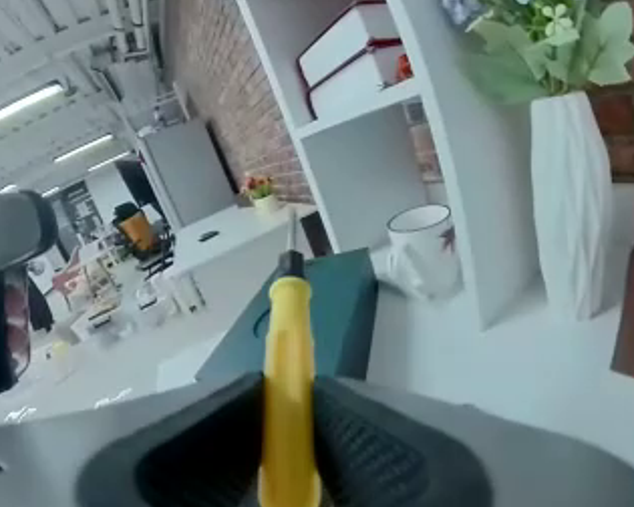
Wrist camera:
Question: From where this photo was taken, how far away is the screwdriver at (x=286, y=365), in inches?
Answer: 4.4 inches

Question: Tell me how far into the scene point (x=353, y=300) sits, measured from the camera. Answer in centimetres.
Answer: 32.0 centimetres

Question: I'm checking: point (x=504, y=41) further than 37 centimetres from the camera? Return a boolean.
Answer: false

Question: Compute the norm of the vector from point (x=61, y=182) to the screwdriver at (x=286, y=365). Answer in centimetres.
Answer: 425.9 centimetres

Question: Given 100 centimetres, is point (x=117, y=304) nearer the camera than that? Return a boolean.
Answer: false

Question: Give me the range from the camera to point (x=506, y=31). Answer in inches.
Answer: 6.7 inches

